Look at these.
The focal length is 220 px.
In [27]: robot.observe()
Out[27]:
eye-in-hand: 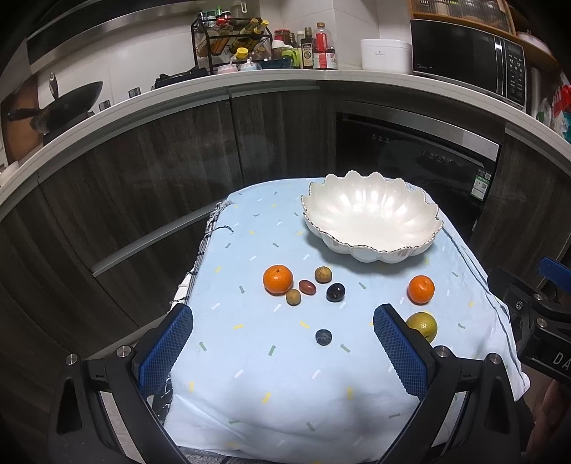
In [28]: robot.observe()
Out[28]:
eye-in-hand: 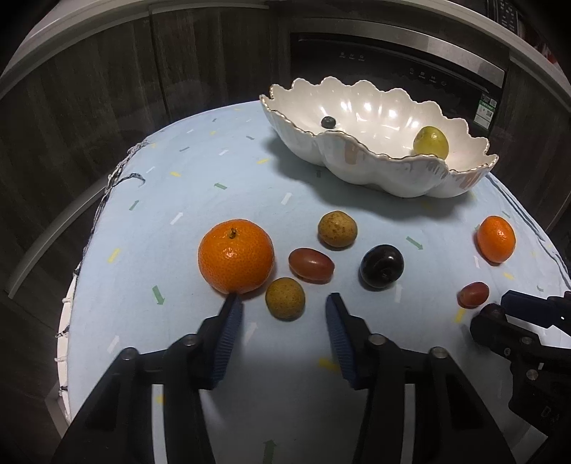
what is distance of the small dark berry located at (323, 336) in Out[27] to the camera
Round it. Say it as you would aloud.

Twenty-six centimetres.

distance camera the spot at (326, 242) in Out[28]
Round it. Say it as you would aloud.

Fifteen centimetres.

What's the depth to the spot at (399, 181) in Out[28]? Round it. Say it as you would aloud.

Fourteen centimetres.

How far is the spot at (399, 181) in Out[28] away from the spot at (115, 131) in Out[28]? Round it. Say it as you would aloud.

Forty-nine centimetres.

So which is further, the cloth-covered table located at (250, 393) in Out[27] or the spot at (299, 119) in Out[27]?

The spot at (299, 119) in Out[27].

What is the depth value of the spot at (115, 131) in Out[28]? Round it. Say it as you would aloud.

Thirty centimetres.

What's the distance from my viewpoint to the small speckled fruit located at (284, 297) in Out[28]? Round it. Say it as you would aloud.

Eleven centimetres.

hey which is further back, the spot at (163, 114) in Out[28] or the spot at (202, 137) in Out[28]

The spot at (163, 114) in Out[28].

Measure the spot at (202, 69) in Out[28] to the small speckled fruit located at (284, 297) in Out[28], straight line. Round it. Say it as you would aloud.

Fifty-five centimetres.

